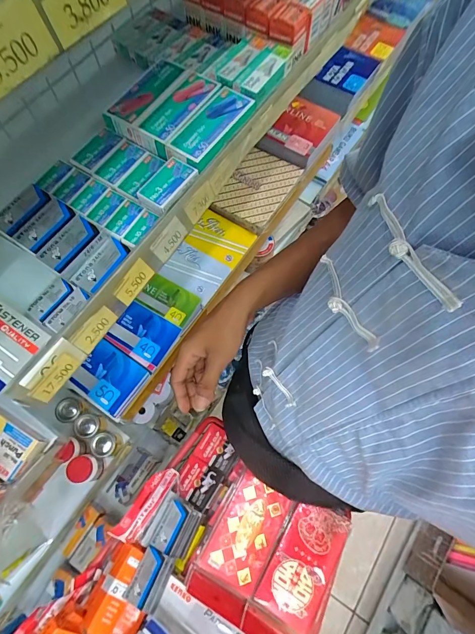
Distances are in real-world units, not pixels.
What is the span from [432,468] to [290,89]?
0.489 m

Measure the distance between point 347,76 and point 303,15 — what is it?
564mm

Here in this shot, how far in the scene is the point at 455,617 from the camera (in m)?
0.906

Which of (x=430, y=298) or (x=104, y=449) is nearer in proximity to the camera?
(x=430, y=298)

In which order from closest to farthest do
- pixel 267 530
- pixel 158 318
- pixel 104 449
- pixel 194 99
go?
1. pixel 194 99
2. pixel 267 530
3. pixel 158 318
4. pixel 104 449

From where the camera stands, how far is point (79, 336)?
36.0 cm

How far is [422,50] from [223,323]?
0.928 feet

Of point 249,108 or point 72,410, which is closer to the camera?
point 249,108

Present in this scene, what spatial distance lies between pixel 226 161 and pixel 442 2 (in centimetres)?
26.0

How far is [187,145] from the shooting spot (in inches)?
16.43

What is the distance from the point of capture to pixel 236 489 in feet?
1.924

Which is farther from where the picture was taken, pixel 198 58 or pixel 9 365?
pixel 198 58

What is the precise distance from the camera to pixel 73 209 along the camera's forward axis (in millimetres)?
411

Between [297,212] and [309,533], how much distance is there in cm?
92.2

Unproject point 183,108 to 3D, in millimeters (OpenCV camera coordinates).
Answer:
(-69, -269, 439)

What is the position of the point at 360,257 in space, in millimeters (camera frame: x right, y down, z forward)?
(90, -44, 250)

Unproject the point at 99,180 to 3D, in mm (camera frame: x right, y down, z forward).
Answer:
(-175, -171, 429)

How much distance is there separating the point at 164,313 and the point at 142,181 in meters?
0.326

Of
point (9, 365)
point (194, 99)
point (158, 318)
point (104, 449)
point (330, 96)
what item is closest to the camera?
point (9, 365)

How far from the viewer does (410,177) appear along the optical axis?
0.682 ft

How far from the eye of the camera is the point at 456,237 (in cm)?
18.9

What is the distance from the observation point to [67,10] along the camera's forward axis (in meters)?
0.187

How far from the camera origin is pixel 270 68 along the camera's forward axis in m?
0.453
